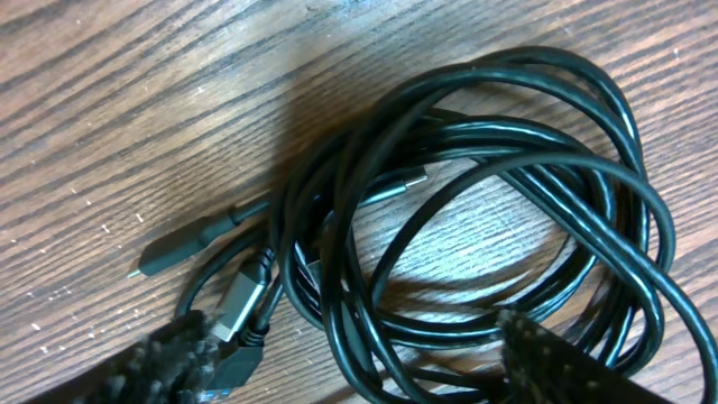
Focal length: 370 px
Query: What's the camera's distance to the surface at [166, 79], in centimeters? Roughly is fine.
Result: 11 cm
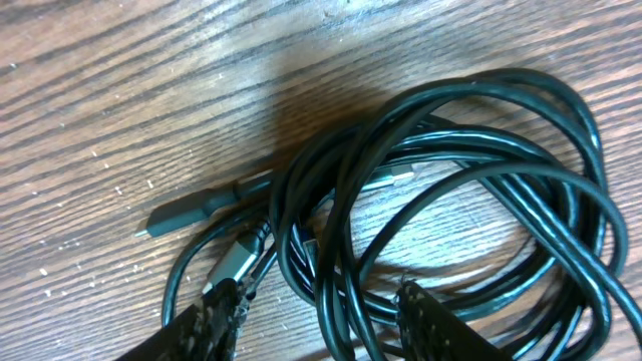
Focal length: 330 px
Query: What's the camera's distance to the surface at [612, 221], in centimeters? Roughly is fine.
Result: 10 cm
